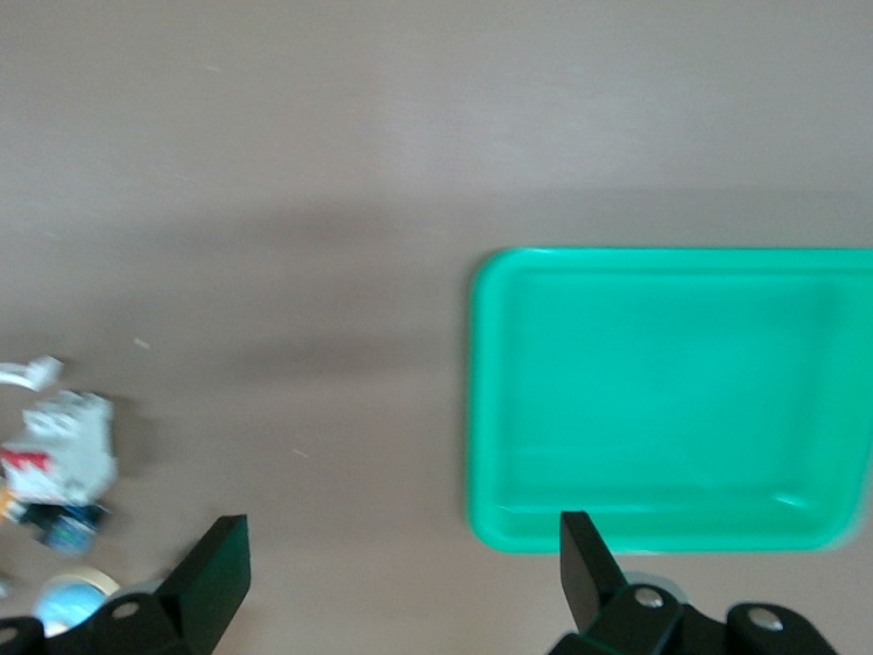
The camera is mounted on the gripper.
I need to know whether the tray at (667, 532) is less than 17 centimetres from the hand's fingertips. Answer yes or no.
No.
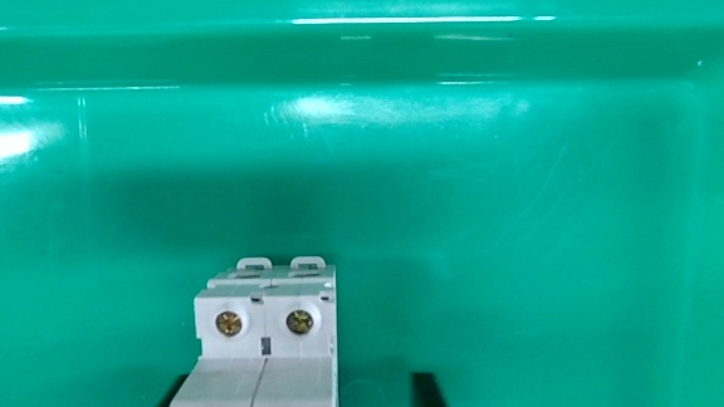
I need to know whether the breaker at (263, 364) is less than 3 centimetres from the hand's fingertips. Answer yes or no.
No.
